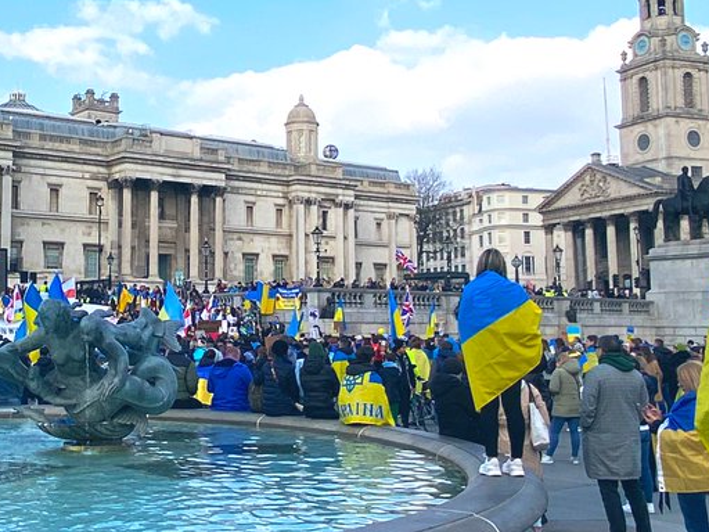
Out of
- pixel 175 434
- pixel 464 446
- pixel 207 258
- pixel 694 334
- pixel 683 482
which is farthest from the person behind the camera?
pixel 207 258

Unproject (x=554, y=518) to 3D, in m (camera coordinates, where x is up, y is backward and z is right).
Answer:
(-2.52, -10.57, 1.95)

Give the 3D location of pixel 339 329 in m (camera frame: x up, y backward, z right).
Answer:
(-2.50, -40.44, -0.67)

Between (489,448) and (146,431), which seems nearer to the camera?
(489,448)

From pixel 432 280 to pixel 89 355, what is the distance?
1863 inches

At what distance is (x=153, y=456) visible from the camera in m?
12.5

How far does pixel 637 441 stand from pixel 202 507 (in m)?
3.78

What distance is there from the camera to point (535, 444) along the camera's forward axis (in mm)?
10217

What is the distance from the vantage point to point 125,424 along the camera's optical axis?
42.4 feet

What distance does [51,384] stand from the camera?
12.7m

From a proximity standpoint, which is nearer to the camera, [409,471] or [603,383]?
[603,383]

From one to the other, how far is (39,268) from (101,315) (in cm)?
5654

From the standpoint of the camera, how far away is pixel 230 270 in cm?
7556

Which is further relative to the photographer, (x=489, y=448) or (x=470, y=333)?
(x=489, y=448)

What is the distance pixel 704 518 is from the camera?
25.0ft

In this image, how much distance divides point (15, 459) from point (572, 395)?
22.8ft

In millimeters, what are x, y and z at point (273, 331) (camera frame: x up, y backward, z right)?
(-1669, -25448, -2095)

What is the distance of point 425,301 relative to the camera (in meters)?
43.6

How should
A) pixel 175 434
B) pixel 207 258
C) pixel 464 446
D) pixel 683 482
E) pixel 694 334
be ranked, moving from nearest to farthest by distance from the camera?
pixel 683 482
pixel 464 446
pixel 175 434
pixel 694 334
pixel 207 258

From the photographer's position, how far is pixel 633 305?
4415 cm

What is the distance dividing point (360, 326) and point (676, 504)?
30467mm

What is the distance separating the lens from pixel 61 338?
40.5 ft

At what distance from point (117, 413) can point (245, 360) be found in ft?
27.7
